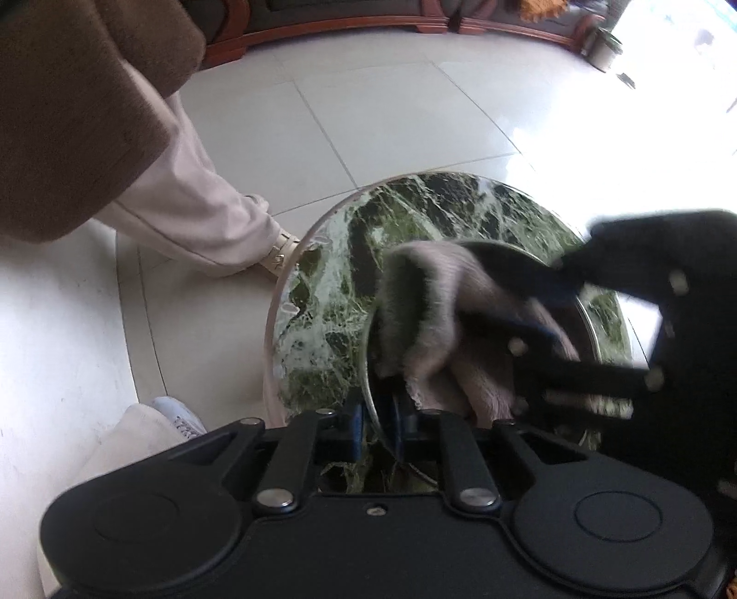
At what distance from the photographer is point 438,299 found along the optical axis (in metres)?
0.15

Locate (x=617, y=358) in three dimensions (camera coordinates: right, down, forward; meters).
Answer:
(0.192, 0.032, 0.227)

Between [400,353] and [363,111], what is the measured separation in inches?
39.96

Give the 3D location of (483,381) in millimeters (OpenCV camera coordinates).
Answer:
(51, 30, 158)

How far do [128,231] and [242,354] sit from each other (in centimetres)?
34.3

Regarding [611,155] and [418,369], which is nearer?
[418,369]

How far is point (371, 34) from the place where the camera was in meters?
1.13

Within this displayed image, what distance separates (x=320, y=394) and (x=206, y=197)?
0.42 meters

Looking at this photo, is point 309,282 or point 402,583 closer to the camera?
point 402,583

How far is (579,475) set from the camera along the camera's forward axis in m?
0.06

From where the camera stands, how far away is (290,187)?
0.80m

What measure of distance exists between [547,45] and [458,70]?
3.328ft

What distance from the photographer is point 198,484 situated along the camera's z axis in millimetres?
60

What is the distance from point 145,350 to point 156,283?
0.524 ft

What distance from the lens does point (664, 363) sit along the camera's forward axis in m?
0.10

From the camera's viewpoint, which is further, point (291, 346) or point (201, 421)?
point (201, 421)

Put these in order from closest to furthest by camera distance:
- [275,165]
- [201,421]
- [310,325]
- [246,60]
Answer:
[310,325], [201,421], [275,165], [246,60]

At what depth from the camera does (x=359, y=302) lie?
213mm

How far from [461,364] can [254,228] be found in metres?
0.55

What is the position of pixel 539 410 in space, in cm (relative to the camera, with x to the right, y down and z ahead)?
(6.8, 3.9, 13.1)

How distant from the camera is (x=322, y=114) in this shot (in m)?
0.91

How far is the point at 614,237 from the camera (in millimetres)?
132

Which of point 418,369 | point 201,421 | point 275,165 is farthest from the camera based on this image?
point 275,165
